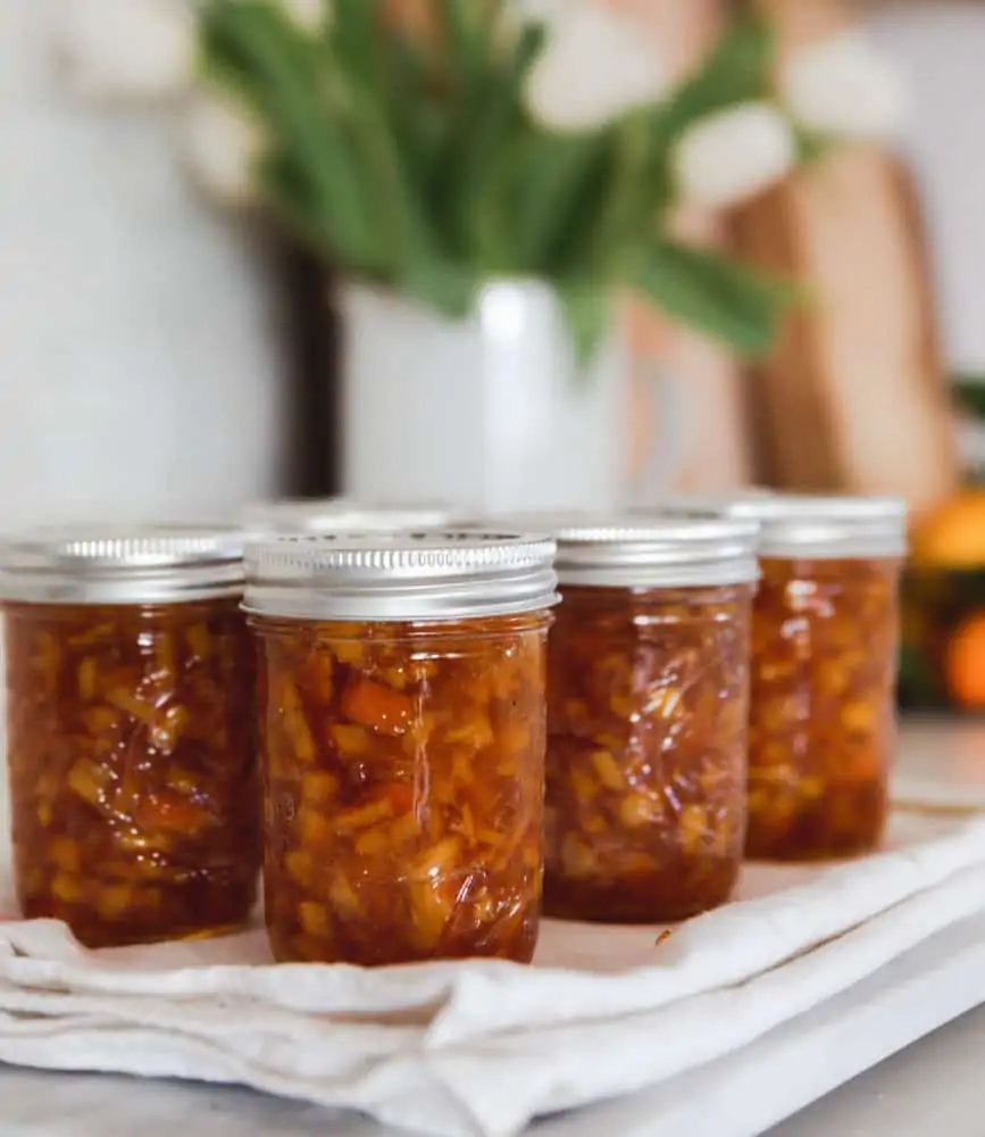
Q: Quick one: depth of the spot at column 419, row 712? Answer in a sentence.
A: The distance from the camera to the spot at column 419, row 712 comes out to 56.5 cm.
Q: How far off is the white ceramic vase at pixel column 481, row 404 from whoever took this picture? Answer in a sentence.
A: Measured from the camera, the white ceramic vase at pixel column 481, row 404 is 93.0 cm away.
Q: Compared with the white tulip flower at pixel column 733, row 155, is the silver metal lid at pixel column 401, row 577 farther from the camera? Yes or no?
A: no
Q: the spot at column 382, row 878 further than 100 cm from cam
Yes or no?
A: no
